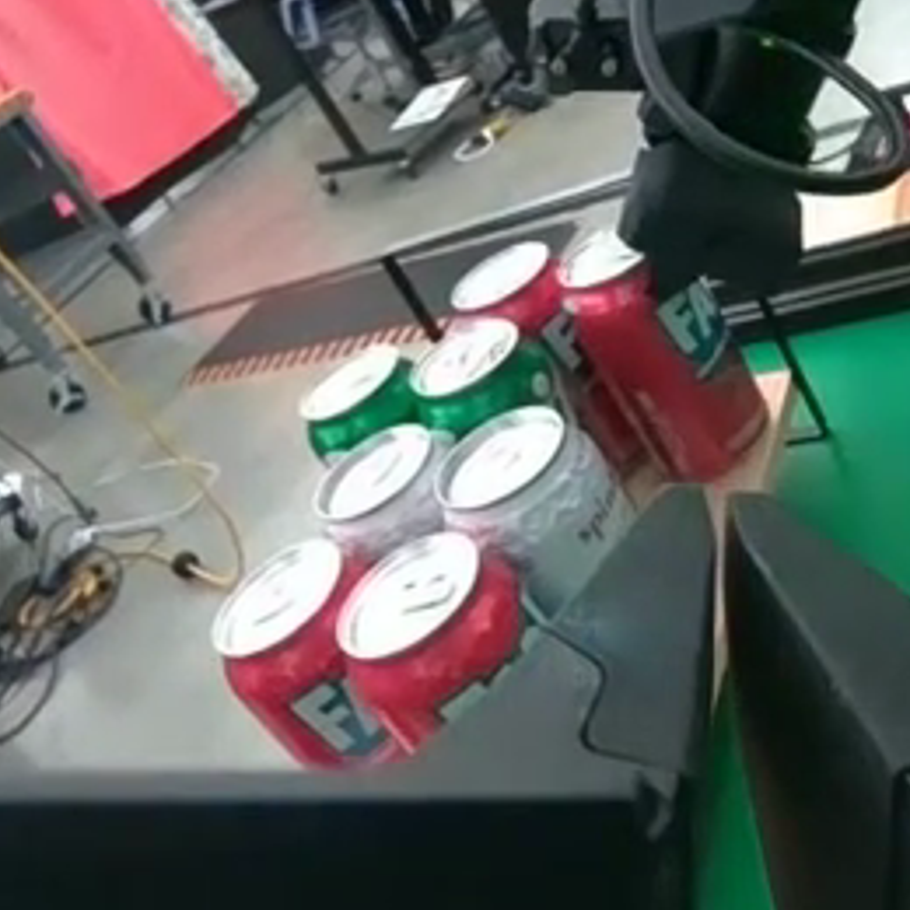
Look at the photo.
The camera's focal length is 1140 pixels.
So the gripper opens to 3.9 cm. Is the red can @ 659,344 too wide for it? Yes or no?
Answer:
yes
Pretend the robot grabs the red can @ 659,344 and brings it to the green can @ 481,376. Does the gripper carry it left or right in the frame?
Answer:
left
